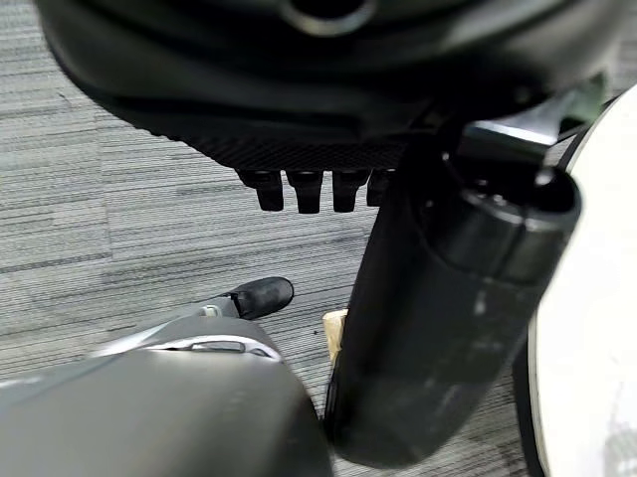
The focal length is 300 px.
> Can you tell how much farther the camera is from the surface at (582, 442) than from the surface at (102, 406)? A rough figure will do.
How much farther the surface at (582, 442) is than the surface at (102, 406) from the camera: 17 centimetres.
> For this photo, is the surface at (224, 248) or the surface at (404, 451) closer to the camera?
Comparing the surface at (224, 248) with the surface at (404, 451), the nearer to the camera is the surface at (404, 451).
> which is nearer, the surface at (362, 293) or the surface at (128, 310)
Between the surface at (362, 293) and the surface at (128, 310), the one more in the foreground is the surface at (362, 293).
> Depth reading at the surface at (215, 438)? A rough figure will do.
From the lens, the surface at (215, 438) is about 8 centimetres away.
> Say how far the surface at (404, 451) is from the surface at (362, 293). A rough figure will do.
A straight line from the surface at (404, 451) to the surface at (362, 293) would be 4 centimetres long.
